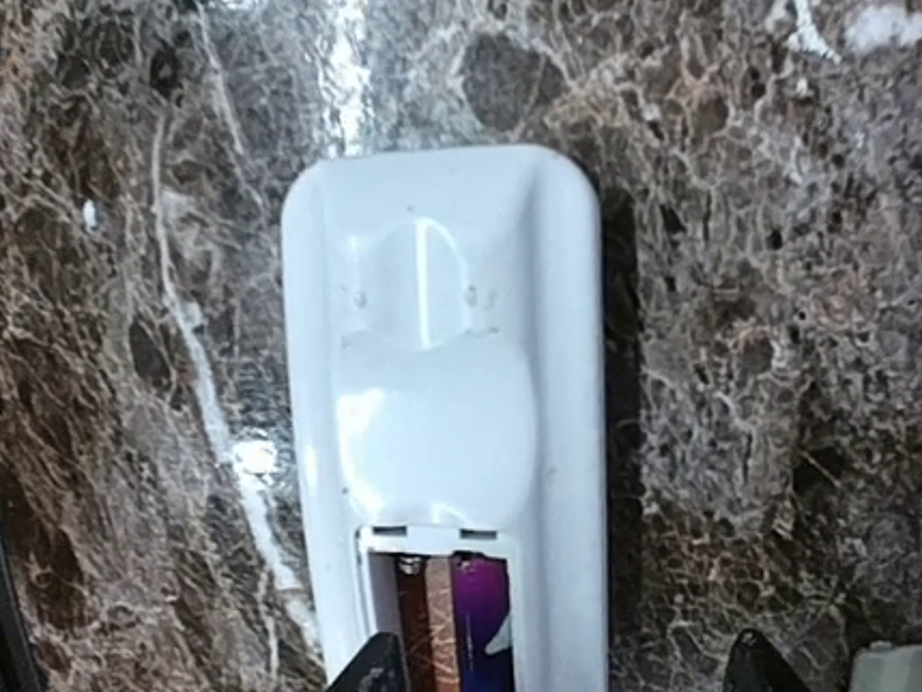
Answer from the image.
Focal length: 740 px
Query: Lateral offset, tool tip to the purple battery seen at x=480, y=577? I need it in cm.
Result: left 1.3 cm
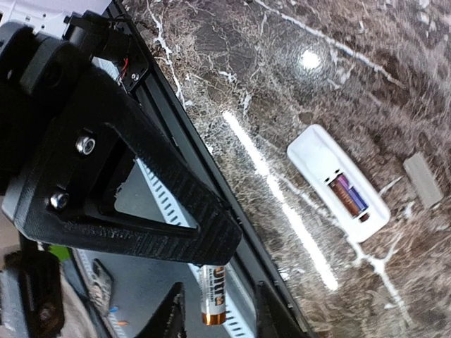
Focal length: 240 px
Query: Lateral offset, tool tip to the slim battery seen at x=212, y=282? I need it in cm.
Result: left 0.3 cm
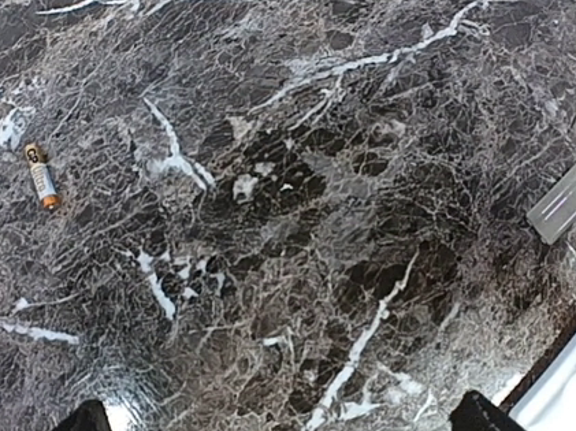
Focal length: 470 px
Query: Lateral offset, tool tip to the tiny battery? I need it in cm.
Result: left 14.7 cm
